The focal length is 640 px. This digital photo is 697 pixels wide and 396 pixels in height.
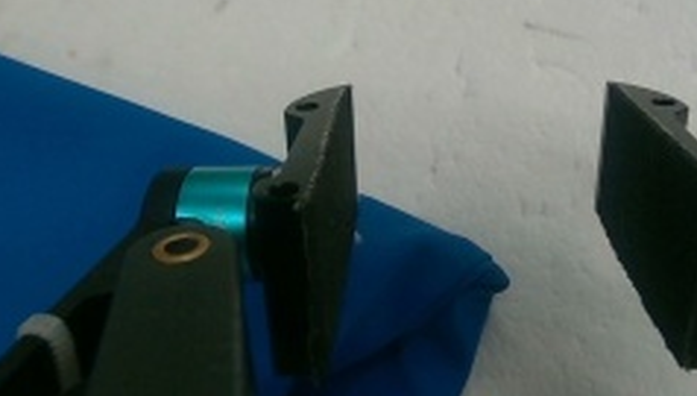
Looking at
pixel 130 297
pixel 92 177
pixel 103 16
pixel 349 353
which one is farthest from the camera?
pixel 103 16

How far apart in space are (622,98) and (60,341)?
3.18 inches

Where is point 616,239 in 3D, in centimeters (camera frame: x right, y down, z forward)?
(4.7, 0.7, 10.9)

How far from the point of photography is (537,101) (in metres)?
0.138

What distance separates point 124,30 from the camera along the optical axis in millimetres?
182

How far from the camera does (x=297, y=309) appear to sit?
0.078 m

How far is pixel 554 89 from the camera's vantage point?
0.453ft

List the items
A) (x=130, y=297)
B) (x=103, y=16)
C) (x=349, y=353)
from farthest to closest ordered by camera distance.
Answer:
(x=103, y=16)
(x=349, y=353)
(x=130, y=297)

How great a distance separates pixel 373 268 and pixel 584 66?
0.069m

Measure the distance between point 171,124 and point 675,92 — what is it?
0.384 feet

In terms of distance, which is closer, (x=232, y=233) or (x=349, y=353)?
(x=232, y=233)

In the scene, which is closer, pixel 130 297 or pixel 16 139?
pixel 130 297

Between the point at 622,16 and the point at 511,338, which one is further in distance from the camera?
the point at 622,16

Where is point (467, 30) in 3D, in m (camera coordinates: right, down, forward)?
(0.029, -0.041, 0.151)

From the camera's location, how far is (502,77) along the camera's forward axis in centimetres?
14.3

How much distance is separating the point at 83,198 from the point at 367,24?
7.8cm

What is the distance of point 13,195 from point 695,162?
15.2 cm

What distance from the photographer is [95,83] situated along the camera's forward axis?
0.176 metres

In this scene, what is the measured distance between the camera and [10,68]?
0.595 feet

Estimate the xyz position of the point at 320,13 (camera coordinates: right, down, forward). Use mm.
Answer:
(-7, -49, 166)

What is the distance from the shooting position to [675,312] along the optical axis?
8.1cm

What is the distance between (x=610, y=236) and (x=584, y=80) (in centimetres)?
3.9

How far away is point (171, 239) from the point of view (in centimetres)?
7.4
